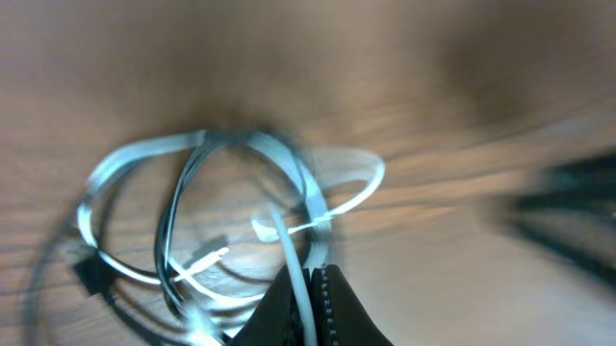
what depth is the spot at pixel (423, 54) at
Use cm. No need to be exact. around 26 cm
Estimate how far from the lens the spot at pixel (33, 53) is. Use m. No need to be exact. around 0.19 m
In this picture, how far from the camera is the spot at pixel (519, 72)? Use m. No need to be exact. around 0.29 m
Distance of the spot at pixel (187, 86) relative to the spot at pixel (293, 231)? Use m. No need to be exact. around 0.12 m
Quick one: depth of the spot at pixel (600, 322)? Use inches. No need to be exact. around 12 in
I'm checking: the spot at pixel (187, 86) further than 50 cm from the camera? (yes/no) no
